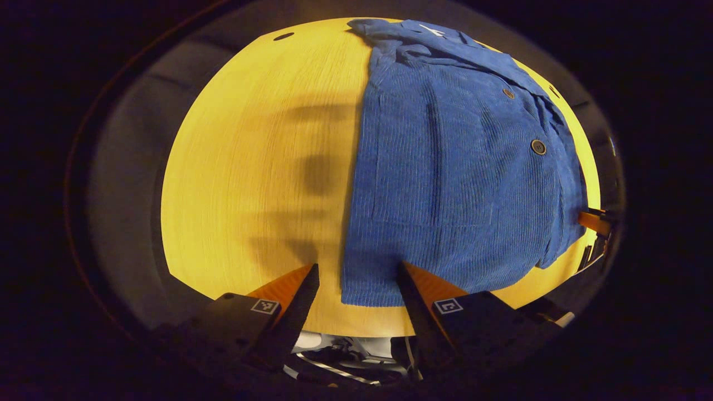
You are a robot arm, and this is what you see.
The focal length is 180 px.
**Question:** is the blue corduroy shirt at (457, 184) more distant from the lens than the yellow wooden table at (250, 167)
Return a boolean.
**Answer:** False

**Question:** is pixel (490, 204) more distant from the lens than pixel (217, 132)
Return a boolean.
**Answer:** False

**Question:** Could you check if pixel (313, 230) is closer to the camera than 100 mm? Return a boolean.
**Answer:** False

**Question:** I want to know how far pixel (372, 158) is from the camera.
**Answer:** 154 mm

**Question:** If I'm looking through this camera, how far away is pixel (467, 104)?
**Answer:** 146 mm

